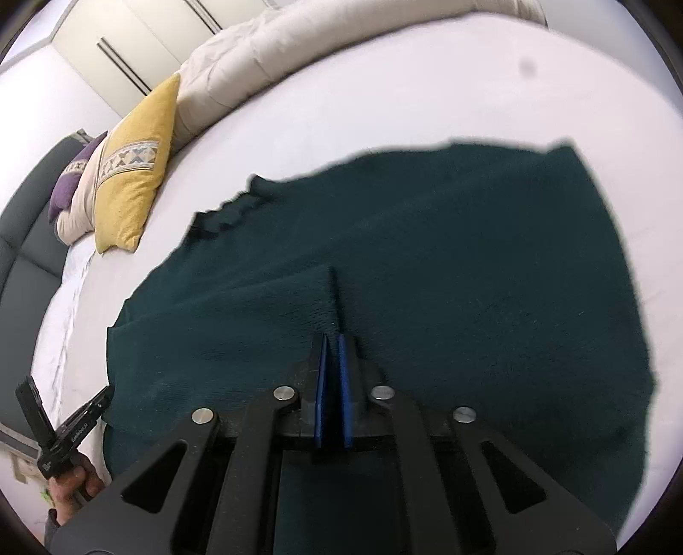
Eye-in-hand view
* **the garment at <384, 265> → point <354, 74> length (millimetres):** 354
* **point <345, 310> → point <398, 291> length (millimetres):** 32
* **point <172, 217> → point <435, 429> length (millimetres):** 465
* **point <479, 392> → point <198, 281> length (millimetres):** 255
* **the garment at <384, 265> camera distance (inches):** 6
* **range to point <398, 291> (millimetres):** 145
